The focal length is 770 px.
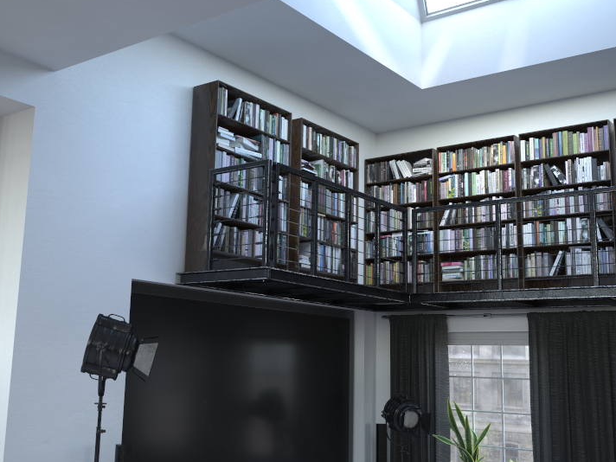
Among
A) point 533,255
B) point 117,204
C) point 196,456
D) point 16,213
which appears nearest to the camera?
point 16,213

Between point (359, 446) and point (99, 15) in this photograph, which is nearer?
point (99, 15)

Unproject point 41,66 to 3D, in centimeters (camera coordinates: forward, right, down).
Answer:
(532, -188, -116)

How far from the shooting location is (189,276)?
20.2ft

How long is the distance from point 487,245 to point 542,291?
3.82ft

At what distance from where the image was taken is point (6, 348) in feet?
16.4

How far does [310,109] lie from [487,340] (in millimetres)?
3028

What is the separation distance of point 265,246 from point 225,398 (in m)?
1.75

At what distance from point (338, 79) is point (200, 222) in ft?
7.02

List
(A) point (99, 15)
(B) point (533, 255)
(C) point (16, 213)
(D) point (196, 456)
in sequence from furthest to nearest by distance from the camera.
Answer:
(B) point (533, 255)
(D) point (196, 456)
(C) point (16, 213)
(A) point (99, 15)

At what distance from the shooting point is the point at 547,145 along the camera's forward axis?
7.59m

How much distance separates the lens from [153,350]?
15.6 ft

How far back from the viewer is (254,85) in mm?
7285

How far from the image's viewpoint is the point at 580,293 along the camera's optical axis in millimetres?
6555

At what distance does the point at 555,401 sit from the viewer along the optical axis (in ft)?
24.1

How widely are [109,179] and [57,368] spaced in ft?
4.76

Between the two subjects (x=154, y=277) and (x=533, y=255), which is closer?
(x=154, y=277)

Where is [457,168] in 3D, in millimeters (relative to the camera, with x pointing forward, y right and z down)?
(8129, 1567, -661)

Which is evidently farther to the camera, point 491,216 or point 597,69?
point 491,216

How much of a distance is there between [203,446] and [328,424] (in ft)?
6.15

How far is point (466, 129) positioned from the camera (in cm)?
843

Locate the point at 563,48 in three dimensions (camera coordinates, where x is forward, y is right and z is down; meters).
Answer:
(6.83, 2.25, -1.61)

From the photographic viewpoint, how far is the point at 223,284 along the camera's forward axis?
6.61 m
